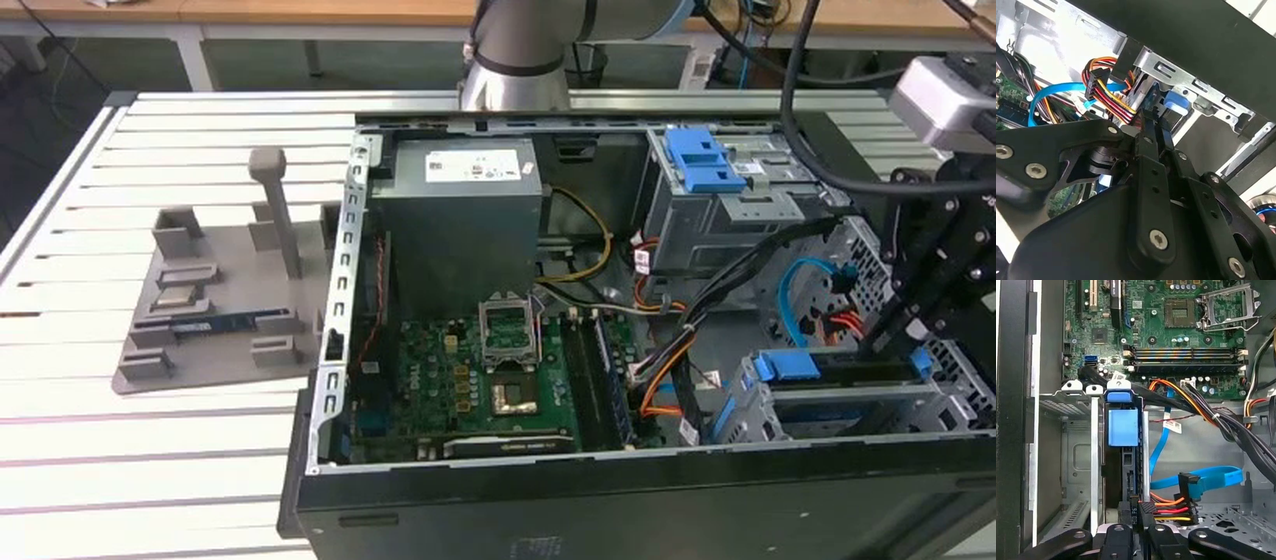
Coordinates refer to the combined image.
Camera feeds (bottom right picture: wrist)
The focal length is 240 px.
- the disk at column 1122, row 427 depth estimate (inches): 6.7
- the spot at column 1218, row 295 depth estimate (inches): 13.1
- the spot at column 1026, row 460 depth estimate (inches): 6.0
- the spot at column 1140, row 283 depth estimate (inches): 13.0
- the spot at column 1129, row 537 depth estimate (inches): 4.1
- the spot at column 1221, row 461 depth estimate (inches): 13.1
